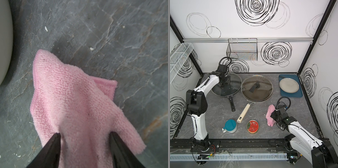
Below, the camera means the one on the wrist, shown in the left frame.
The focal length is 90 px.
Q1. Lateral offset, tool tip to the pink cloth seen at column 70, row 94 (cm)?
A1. Left 1.7 cm

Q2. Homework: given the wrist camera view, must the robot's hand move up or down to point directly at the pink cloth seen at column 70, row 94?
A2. Up

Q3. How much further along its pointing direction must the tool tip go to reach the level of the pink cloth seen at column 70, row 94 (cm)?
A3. 1.9 cm

